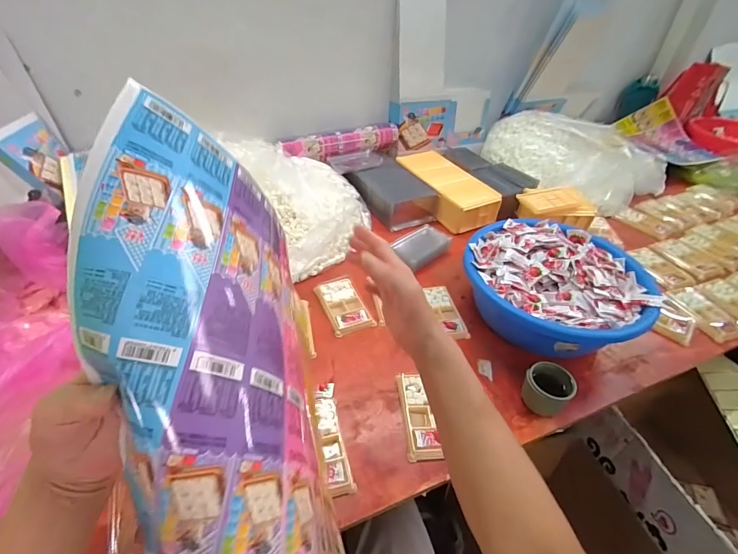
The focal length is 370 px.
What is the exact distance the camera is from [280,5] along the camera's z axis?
3.006 ft

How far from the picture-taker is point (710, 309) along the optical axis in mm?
752

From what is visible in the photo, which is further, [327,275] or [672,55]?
[672,55]

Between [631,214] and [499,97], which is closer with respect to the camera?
[631,214]

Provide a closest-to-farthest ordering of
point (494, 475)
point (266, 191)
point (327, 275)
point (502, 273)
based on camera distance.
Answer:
point (494, 475) → point (502, 273) → point (327, 275) → point (266, 191)

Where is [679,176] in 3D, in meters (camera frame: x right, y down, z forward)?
(1.039, -0.337, 1.245)

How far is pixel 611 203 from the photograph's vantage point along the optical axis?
105.7cm

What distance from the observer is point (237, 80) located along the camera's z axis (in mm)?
1012

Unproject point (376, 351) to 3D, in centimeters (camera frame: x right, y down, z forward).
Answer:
(1.3, 13.5, 67.1)

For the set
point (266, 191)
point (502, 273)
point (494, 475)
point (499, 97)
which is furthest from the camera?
point (499, 97)

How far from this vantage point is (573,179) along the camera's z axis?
1.020 m

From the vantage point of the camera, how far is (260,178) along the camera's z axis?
0.909 metres

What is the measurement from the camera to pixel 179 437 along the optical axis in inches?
8.22

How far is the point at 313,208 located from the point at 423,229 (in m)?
0.271

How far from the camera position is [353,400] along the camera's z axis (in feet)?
1.928

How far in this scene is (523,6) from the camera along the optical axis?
117.1 cm

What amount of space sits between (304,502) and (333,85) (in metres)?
1.105

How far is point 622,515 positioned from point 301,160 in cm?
107.1

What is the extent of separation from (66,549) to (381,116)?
115.7 cm

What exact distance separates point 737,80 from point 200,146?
2.148 meters

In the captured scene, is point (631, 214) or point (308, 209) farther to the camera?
point (631, 214)

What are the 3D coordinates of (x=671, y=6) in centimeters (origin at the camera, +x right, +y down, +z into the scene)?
(105.5, -94.4, 129.8)

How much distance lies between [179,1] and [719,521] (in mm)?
1699
